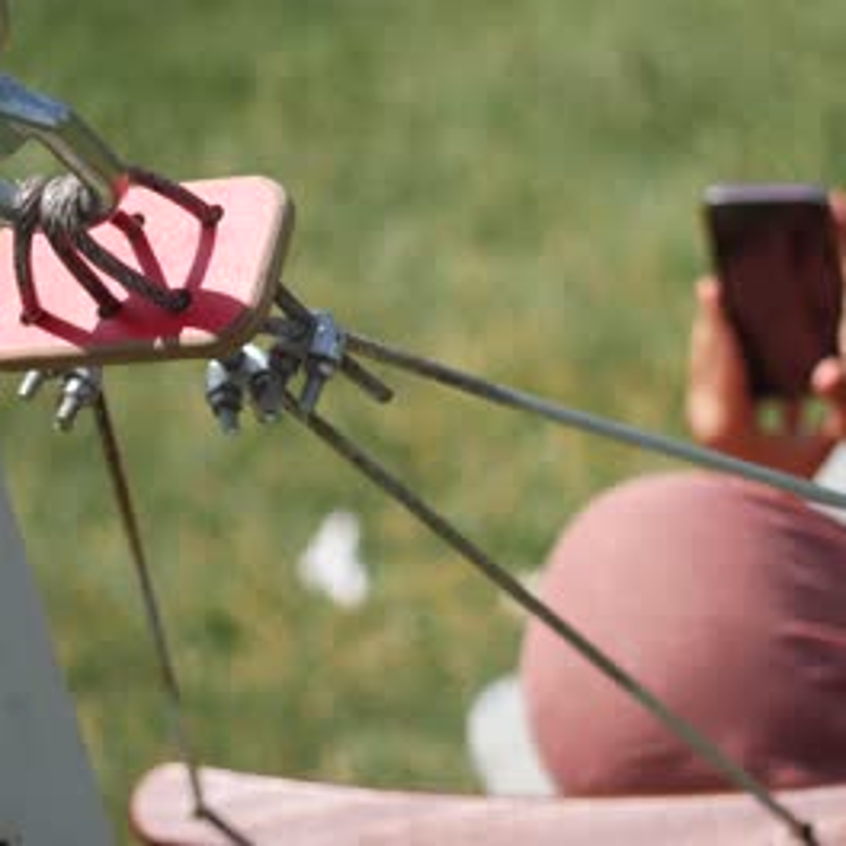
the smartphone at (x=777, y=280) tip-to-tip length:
0.5ft
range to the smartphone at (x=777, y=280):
6.7ft
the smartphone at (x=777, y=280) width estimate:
0.3ft
